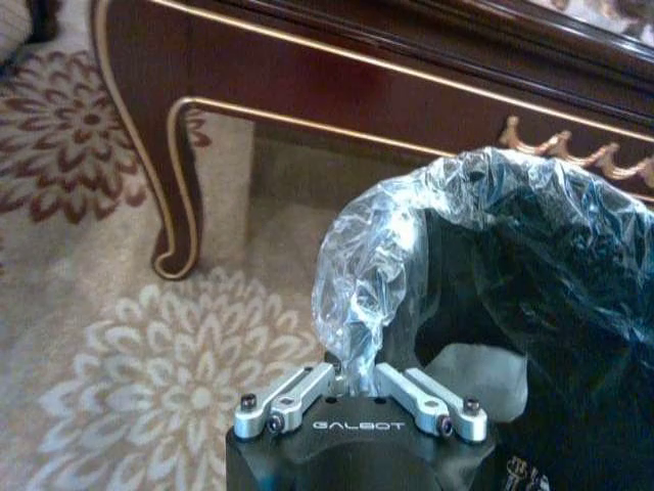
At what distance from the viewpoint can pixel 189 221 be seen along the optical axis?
58.6cm

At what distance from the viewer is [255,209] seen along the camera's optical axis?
83.0 cm

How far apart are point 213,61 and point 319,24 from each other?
0.148m

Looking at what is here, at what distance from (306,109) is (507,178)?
1.142ft

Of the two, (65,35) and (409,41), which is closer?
(409,41)

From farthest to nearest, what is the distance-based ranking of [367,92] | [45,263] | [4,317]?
1. [45,263]
2. [4,317]
3. [367,92]

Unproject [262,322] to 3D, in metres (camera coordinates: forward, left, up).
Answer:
(0.664, 0.140, -0.114)

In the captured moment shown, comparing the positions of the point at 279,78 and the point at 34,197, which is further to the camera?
the point at 34,197

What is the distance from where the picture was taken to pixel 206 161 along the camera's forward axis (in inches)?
34.48

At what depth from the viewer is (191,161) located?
1.846 ft

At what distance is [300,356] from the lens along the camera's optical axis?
2.141ft

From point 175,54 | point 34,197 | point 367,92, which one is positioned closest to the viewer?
point 175,54

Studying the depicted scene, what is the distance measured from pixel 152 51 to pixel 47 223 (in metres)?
0.436

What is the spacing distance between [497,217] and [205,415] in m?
0.510

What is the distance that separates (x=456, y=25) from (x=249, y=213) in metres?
0.548

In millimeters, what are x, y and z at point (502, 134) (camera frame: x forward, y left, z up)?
(563, -290, 143)

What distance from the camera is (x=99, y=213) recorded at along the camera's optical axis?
2.308 ft

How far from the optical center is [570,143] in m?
0.590

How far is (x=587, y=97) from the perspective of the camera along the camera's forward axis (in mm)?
539

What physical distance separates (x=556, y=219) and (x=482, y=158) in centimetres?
5.5

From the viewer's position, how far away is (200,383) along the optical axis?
57.2 centimetres

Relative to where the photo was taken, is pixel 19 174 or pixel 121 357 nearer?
pixel 121 357

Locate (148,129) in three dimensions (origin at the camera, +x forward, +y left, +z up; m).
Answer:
(0.484, 0.269, 0.129)
